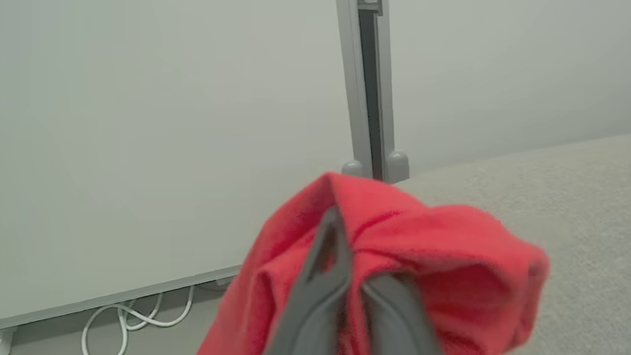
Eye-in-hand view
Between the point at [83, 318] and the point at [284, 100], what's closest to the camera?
The nearer one is the point at [284, 100].
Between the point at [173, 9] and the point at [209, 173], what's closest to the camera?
The nearer one is the point at [173, 9].
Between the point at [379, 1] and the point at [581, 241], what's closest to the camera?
The nearer one is the point at [581, 241].
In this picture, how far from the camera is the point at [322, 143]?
Estimated at 71.1 centimetres.
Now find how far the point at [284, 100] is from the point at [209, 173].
Straight line: 16.9 centimetres.
